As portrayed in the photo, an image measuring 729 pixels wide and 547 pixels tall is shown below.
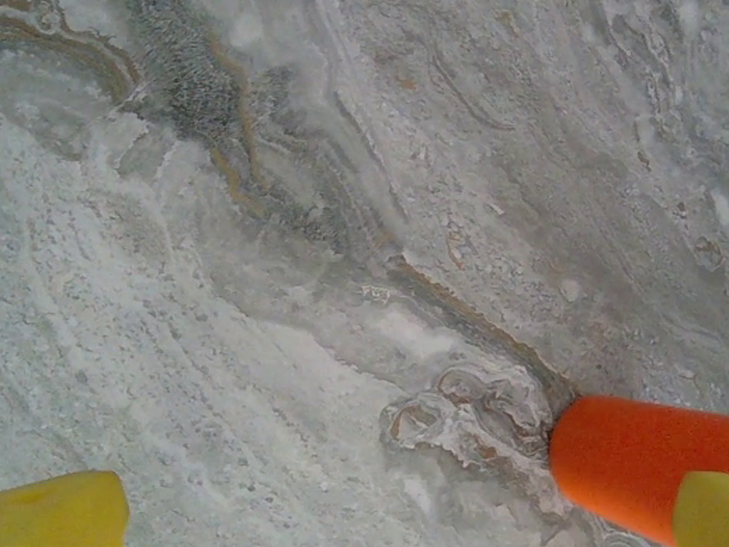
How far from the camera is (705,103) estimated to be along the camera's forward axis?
0.293 meters

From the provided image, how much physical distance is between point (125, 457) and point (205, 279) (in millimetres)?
67

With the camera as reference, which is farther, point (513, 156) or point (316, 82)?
point (513, 156)

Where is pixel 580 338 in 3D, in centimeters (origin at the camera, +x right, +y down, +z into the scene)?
(10.2, 3.1, 25.4)

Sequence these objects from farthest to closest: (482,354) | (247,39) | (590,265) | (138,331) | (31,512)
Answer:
(590,265), (482,354), (247,39), (138,331), (31,512)

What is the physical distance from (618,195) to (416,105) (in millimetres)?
113

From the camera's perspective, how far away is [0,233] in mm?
185

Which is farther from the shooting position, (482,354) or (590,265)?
(590,265)

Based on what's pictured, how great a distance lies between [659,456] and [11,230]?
0.773 feet

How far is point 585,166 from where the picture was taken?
26.3 cm

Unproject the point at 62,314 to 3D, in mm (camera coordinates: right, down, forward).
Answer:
(-101, 14, 188)

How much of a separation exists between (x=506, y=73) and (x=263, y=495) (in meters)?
0.208

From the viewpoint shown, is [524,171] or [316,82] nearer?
[316,82]

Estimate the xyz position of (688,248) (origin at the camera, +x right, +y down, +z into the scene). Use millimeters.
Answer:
(171, -13, 281)

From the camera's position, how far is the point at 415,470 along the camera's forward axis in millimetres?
223

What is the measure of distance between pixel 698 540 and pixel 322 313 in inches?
6.04

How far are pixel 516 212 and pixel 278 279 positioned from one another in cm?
11.2

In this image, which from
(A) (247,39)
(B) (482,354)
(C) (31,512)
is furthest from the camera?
(B) (482,354)

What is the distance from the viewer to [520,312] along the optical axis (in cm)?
24.5

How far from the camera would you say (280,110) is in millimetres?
218

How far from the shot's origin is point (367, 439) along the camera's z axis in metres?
0.218

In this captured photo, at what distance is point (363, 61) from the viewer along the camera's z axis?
23.1cm

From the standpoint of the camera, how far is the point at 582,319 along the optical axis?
255 millimetres
